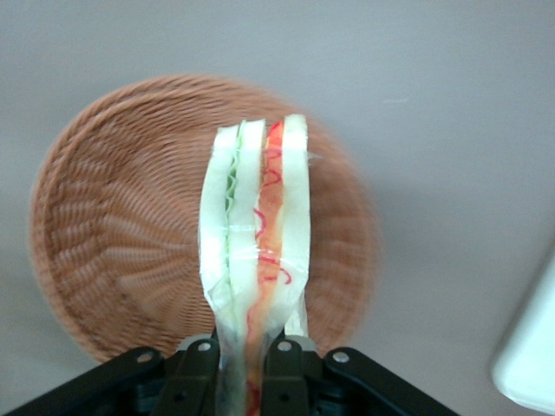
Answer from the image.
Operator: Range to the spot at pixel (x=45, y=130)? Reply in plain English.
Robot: The picture puts the spot at pixel (x=45, y=130) at a depth of 12.5 inches.
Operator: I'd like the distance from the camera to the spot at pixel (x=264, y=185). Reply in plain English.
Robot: The spot at pixel (x=264, y=185) sits 5.4 inches from the camera.
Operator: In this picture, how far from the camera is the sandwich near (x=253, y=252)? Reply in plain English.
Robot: Along the camera's viewing axis, the sandwich near (x=253, y=252) is 5.0 inches out.
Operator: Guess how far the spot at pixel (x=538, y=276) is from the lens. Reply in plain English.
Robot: The picture puts the spot at pixel (x=538, y=276) at a depth of 12.5 inches.
